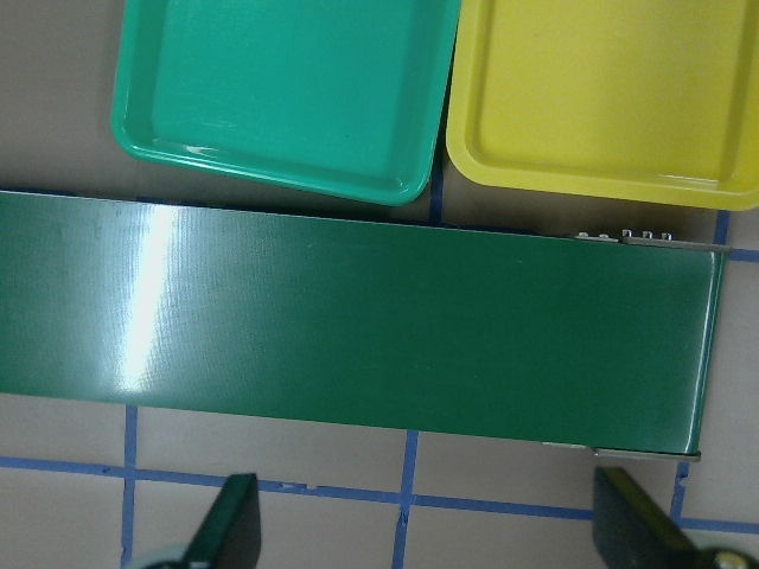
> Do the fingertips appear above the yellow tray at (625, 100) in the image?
no
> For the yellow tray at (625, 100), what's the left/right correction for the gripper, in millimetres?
right by 181
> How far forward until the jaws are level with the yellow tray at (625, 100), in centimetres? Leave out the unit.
30.1
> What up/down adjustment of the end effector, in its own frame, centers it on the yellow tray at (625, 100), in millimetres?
up by 173
